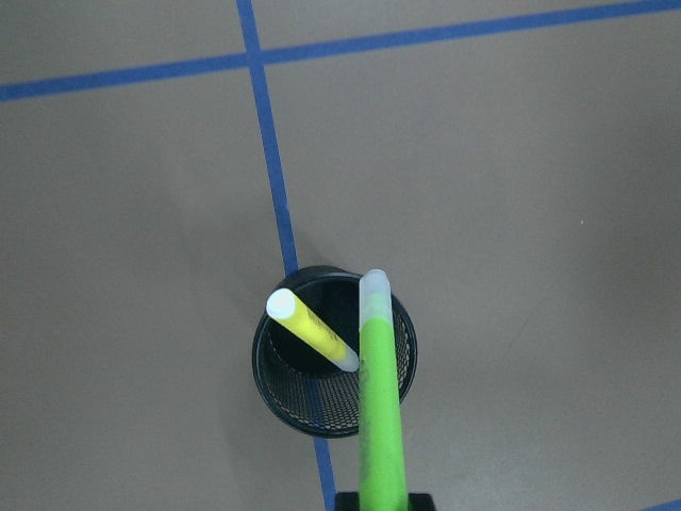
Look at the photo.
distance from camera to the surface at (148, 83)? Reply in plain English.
In this image, the depth of the surface at (148, 83) is roughly 0.345 meters.
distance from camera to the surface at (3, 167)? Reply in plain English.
In this image, the depth of the surface at (3, 167) is roughly 0.336 meters.
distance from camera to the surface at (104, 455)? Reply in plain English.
In this image, the depth of the surface at (104, 455) is roughly 0.352 meters.
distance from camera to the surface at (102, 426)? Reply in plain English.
In this image, the depth of the surface at (102, 426) is roughly 0.351 meters.
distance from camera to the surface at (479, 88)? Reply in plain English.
In this image, the depth of the surface at (479, 88) is roughly 0.374 meters.
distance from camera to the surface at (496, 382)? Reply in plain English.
In this image, the depth of the surface at (496, 382) is roughly 0.386 meters.
